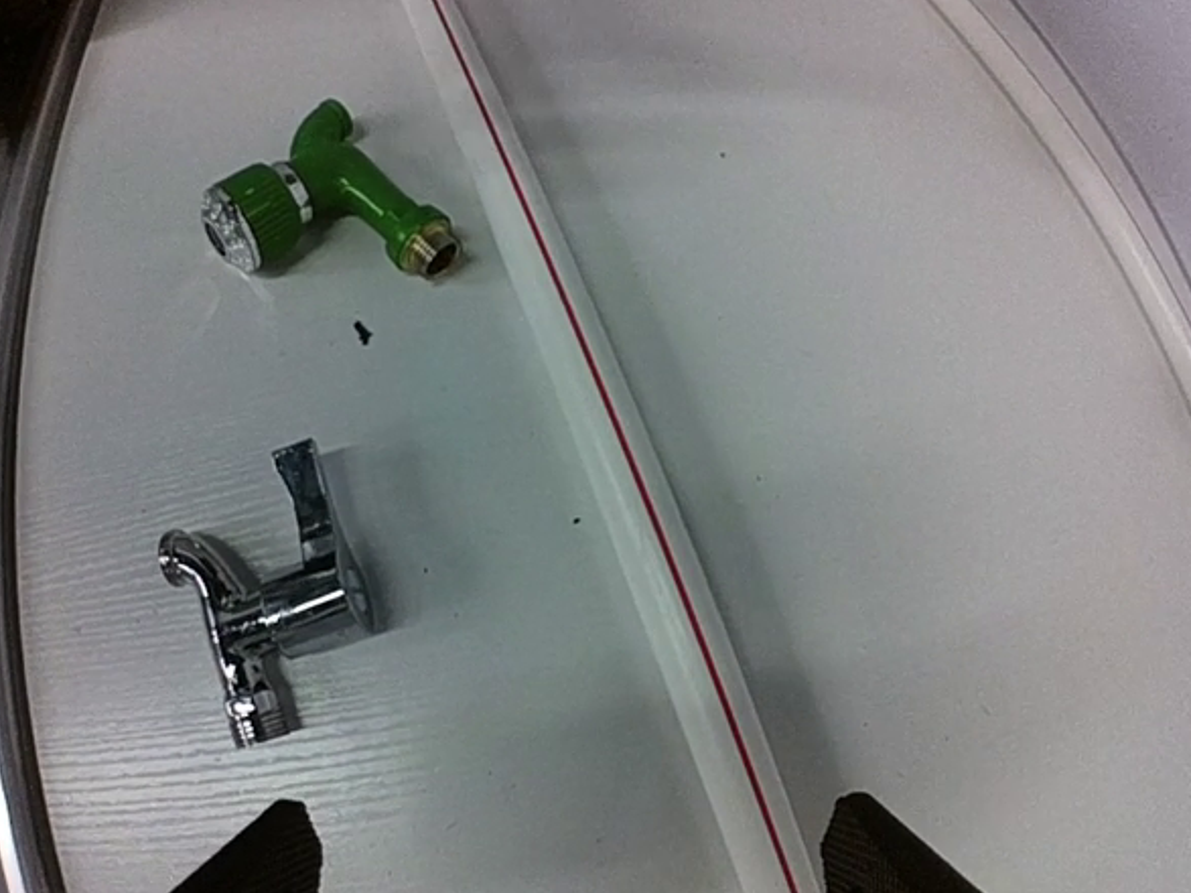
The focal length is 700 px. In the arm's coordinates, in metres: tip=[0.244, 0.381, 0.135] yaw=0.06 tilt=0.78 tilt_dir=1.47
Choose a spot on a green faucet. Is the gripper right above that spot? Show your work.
Green faucet: at (256, 214)
Going straight down, the gripper lands at: (516, 757)
Error right in the image ~ -0.104 m
Error up in the image ~ 0.186 m
Image right, in the arm's axes = (cos(yaw), sin(yaw)) = (cos(0.06), sin(0.06)) = (0.998, 0.060)
Image up, in the arm's axes = (-sin(yaw), cos(yaw)) = (-0.060, 0.998)
Move = error right * image right + error up * image up = -0.104 * (0.998, 0.060) + 0.186 * (-0.060, 0.998) = (-0.115, 0.179) m
Target = tip + move = (0.244, 0.381) + (-0.115, 0.179) = (0.129, 0.560) m
Distance to move = sqrt((-0.115)**2 + 0.179**2) = 0.213 m
Lined up (within 0.02 m)? 0.213 >= 0.02, so no
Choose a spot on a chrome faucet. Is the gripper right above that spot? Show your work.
Chrome faucet: at (307, 609)
Going straight down, the gripper lands at: (516, 757)
Error right in the image ~ -0.067 m
Error up in the image ~ 0.046 m
Image right, in the arm's axes = (cos(yaw), sin(yaw)) = (cos(0.06), sin(0.06)) = (0.998, 0.060)
Image up, in the arm's axes = (-sin(yaw), cos(yaw)) = (-0.060, 0.998)
Move = error right * image right + error up * image up = -0.067 * (0.998, 0.060) + 0.046 * (-0.060, 0.998) = (-0.070, 0.042) m
Target = tip + move = (0.244, 0.381) + (-0.070, 0.042) = (0.174, 0.423) m
Distance to move = sqrt((-0.070)**2 + 0.042**2) = 0.082 m
Lined up (within 0.02 m)? 0.082 >= 0.02, so no
